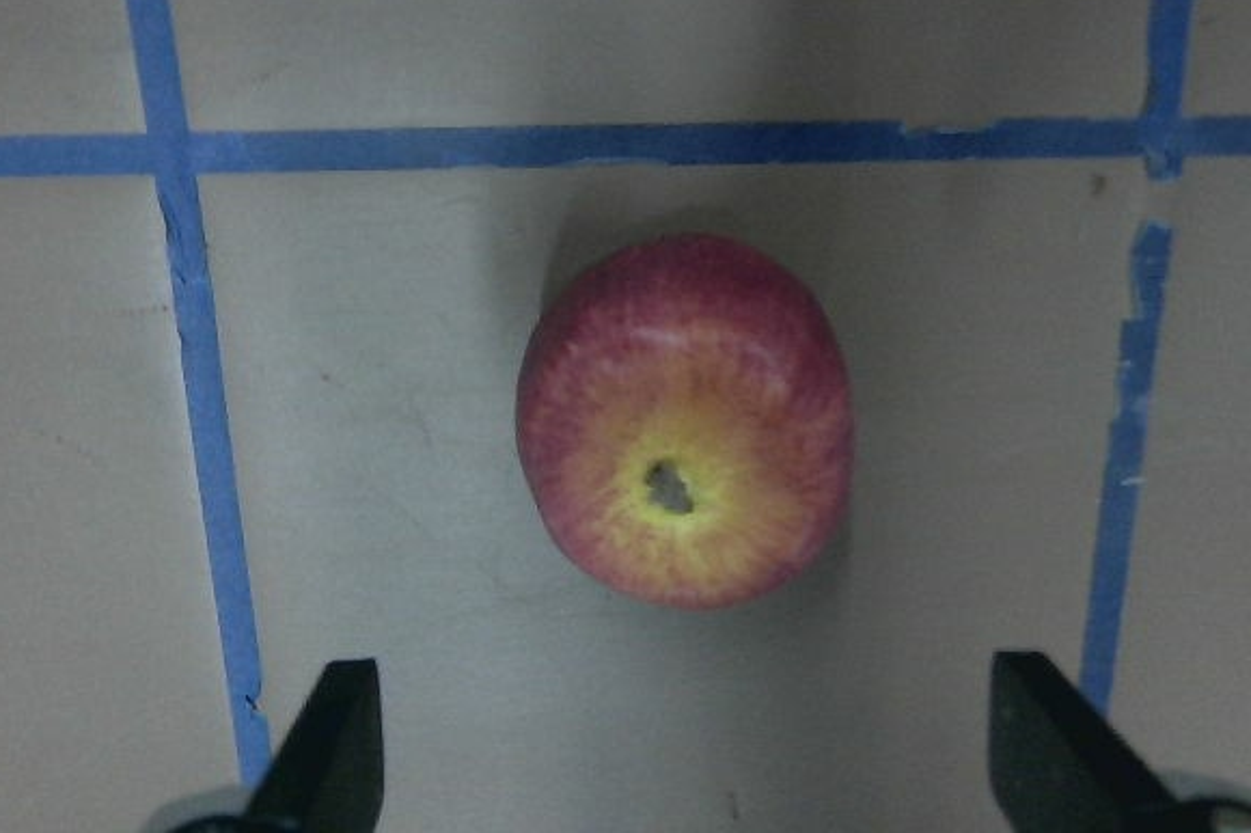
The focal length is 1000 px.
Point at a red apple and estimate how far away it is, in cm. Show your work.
Position in the image: (686, 419)
Opposite edges: (684, 238), (684, 607)
Size in pixels = 607 - 238 = 369 px
Real size ≈ 7.8 cm
Depth = focal length * real size / size in pixels = 1000 * 7.8 / 369 = 21.1 cm
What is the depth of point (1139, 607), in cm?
27.6
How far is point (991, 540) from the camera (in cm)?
26.9
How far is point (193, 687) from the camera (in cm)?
28.0
